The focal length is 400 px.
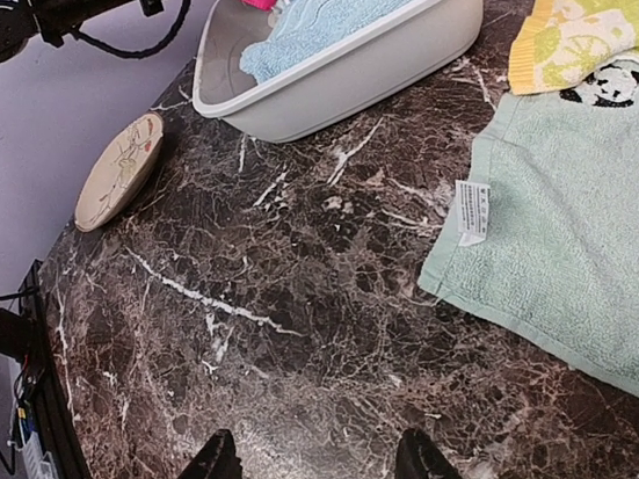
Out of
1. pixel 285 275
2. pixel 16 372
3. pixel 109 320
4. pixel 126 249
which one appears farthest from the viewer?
pixel 16 372

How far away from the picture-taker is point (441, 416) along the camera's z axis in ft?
0.593

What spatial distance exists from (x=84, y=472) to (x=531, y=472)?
1.231ft

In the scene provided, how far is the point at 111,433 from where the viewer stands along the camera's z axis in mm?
295

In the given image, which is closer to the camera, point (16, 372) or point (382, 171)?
point (382, 171)

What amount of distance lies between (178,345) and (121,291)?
0.435 ft

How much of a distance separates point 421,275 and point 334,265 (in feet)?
0.206

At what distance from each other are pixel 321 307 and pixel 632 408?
0.189 meters

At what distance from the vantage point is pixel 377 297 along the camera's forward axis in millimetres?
234

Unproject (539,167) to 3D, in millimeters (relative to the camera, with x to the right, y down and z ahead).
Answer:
(130, -43, 208)

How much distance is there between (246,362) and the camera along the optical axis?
26.0 centimetres

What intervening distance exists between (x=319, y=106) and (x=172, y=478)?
0.302 metres

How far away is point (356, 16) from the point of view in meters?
0.249

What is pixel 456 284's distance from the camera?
0.205 metres

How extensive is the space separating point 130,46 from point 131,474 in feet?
2.147

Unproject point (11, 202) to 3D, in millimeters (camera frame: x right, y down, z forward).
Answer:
(-544, -68, 554)

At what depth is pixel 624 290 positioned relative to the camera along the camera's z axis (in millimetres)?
154

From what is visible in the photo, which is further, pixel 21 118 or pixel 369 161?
pixel 21 118

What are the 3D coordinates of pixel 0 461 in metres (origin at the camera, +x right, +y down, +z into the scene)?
(-0.461, 0.318, 0.382)

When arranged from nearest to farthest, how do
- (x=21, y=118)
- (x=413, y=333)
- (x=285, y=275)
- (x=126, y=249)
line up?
(x=413, y=333) → (x=285, y=275) → (x=126, y=249) → (x=21, y=118)

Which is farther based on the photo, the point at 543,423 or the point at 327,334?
the point at 327,334

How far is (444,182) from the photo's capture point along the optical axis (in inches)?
9.73

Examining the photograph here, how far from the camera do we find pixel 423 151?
0.879 ft
